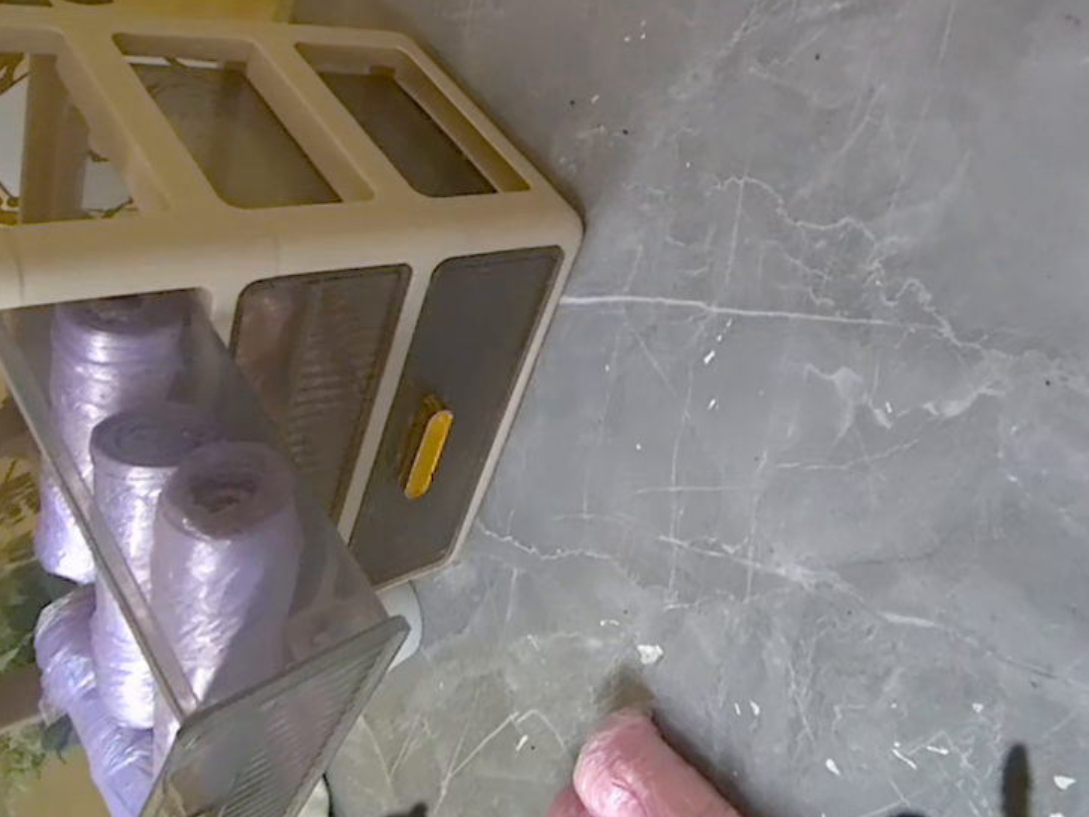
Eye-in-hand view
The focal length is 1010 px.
Q1. Calling sorted(objects, key=lambda o: o.y) on pixel coordinates with y pointing down, which is first, the purple roll near (226, 536) or the pink roll near (634, 780)?
[A] the pink roll [B] the purple roll
A1. B

Q2. To set a cup at the far left of the pair in the image, next to which object should it go, the pink roll near (634, 780) or the purple roll near (226, 536)?
[A] the purple roll [B] the pink roll
A2. A

Q3. To swap the places of the purple roll near (226, 536) and the pink roll near (634, 780), which way in the image must the purple roll near (226, 536) move, right or left?
[A] right [B] left
A3. A

Q4. After exchanging the positions of the pink roll near (634, 780) and the purple roll near (226, 536), would the camera see the purple roll near (226, 536) as the more distant of the two?
[A] no [B] yes
A4. B

Q5. If you slide a card upward over the picture from the bottom, which of the pink roll near (634, 780) or the purple roll near (226, 536) disappears sooner?
[A] the pink roll [B] the purple roll
A5. A

